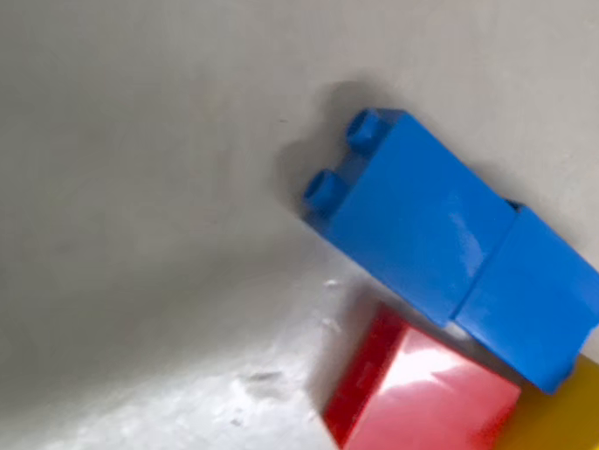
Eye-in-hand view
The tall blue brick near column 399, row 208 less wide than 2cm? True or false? False.
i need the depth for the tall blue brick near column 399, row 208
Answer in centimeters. About 13.1cm.
